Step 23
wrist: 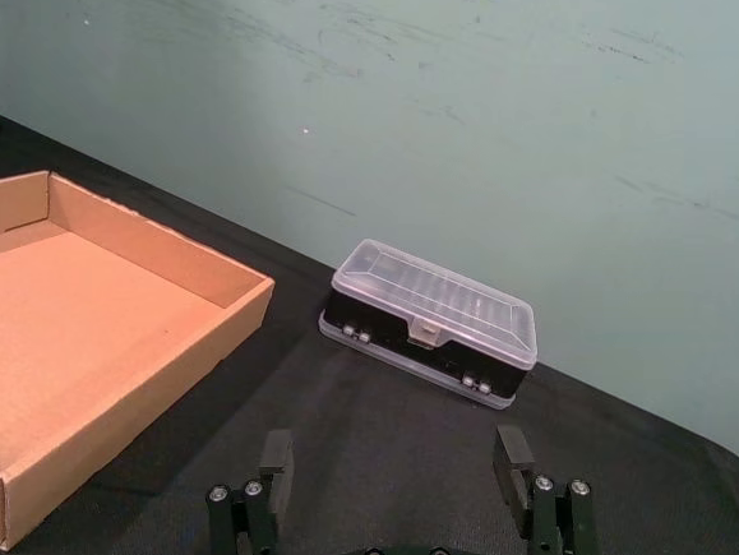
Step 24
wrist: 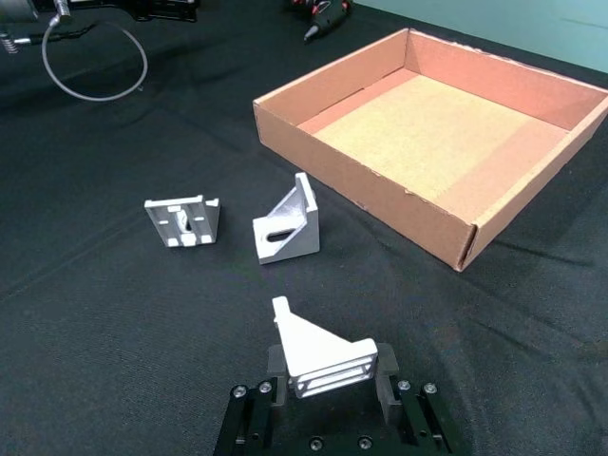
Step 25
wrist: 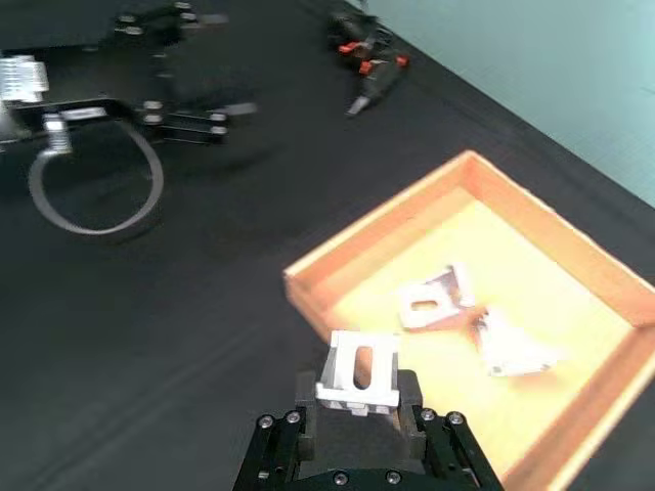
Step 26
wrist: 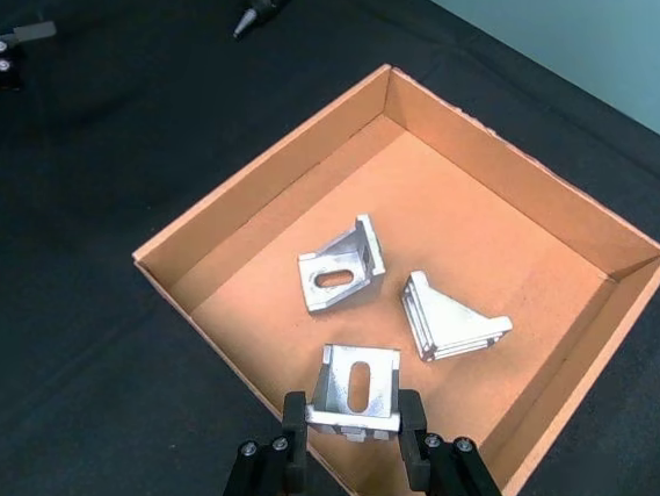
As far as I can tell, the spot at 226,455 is 22.2 cm from the camera.
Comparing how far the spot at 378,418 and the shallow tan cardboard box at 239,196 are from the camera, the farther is the shallow tan cardboard box at 239,196.
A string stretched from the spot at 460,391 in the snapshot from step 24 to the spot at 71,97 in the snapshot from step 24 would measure 45.5 cm.
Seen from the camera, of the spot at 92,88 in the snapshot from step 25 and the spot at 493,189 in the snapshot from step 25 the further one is the spot at 493,189 in the snapshot from step 25.
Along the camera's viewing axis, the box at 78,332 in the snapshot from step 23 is 29.2 cm out.
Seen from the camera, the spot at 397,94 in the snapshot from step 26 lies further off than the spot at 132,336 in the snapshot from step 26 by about 6.0 cm.
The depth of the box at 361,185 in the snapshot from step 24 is 25.1 cm.
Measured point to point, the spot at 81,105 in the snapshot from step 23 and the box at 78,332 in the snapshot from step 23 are 68.7 cm apart.
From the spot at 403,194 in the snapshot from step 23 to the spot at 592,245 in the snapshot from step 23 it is 25.5 cm.
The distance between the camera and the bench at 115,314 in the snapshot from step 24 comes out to 22.0 cm.
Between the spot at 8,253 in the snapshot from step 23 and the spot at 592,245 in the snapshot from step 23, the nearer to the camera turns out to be the spot at 8,253 in the snapshot from step 23.
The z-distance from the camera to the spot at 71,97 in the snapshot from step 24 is 40.4 cm.
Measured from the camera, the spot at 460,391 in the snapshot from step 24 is 18.1 cm away.
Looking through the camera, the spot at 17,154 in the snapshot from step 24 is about 33.8 cm away.
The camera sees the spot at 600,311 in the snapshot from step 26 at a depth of 26.1 cm.
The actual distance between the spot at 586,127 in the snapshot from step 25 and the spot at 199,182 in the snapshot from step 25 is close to 62.5 cm.
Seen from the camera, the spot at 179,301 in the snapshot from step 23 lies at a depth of 35.1 cm.
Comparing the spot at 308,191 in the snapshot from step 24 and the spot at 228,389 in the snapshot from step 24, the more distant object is the spot at 308,191 in the snapshot from step 24.
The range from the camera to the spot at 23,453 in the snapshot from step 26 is 21.7 cm.
